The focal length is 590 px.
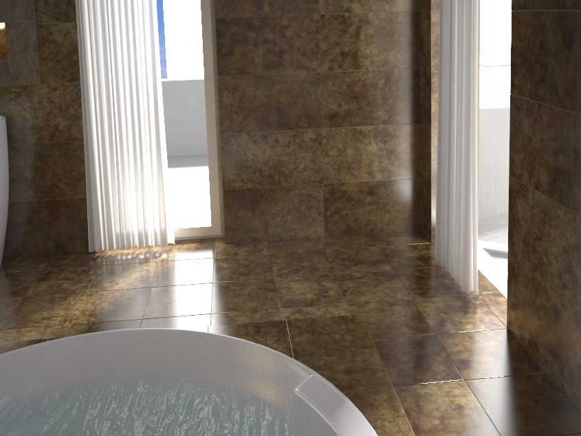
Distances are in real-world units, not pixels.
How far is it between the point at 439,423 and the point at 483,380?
332 mm

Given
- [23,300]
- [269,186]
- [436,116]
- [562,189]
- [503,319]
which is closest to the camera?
[562,189]

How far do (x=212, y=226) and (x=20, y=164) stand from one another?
124cm

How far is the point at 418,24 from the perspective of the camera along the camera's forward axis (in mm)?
3549

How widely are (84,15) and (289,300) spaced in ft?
6.53

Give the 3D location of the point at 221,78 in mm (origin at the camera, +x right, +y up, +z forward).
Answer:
(-424, 836, 3536)

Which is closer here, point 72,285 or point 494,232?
point 72,285

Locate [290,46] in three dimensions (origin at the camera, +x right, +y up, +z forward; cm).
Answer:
(0, 103, 351)

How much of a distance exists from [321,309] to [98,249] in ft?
4.91

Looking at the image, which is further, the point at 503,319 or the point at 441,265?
the point at 441,265

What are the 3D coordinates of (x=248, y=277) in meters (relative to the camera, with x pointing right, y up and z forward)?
(-0.23, -0.32, 3.44)

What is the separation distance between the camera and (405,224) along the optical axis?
3.98 meters

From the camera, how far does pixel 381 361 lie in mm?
2449

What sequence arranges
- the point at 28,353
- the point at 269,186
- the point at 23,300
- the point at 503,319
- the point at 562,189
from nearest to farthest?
the point at 562,189 → the point at 28,353 → the point at 503,319 → the point at 23,300 → the point at 269,186

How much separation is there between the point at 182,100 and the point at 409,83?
3.08 m

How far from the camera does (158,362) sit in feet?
8.19

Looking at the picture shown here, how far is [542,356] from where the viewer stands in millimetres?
2583

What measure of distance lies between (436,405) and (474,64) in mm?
1471

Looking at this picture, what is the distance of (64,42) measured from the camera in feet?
11.0

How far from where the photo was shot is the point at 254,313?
3069 millimetres

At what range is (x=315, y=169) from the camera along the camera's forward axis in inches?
149

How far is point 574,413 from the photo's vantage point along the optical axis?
2345 mm

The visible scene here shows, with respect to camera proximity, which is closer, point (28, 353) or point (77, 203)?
point (28, 353)
